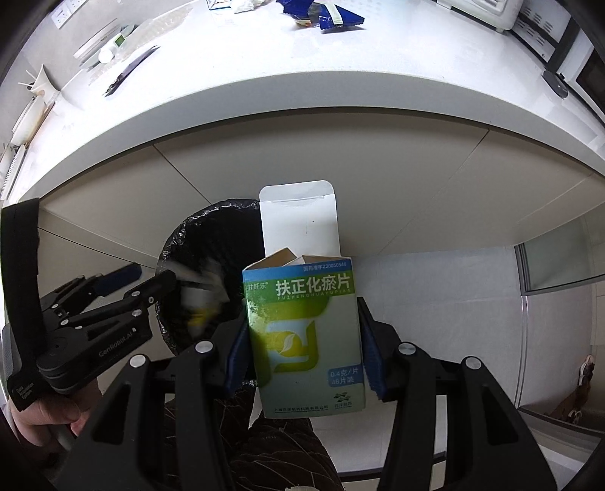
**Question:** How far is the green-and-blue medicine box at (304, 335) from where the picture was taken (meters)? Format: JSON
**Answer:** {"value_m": 0.09}

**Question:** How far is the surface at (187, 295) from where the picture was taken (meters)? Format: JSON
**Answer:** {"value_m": 0.36}

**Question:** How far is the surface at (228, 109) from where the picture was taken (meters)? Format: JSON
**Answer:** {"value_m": 0.16}

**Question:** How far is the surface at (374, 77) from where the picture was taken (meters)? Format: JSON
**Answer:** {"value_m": 0.13}

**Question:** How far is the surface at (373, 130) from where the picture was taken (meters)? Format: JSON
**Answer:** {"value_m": 0.21}

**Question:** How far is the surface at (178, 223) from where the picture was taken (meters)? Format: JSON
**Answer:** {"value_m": 0.43}

